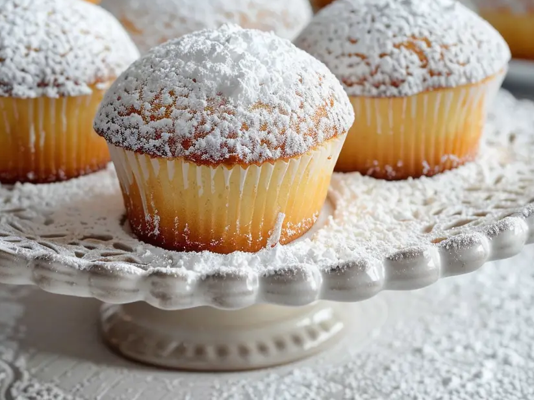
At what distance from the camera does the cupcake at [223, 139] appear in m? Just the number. 0.407
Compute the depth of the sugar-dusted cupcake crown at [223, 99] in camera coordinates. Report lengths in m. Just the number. 0.412
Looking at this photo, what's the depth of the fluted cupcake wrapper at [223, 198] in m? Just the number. 0.418
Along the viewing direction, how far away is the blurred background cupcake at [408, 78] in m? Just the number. 0.457
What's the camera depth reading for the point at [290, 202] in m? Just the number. 0.426
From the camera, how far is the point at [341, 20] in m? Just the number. 0.475
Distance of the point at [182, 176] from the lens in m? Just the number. 0.416
